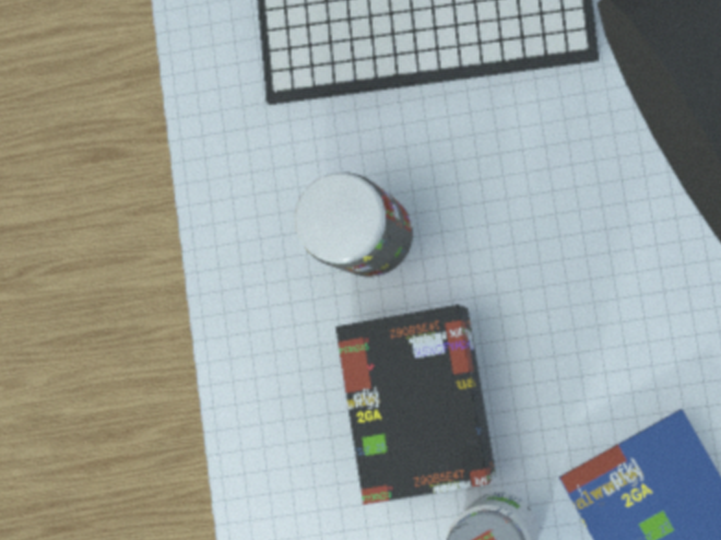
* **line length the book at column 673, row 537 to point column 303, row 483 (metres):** 0.32
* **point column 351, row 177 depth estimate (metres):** 0.91
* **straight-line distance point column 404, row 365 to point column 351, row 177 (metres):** 0.16
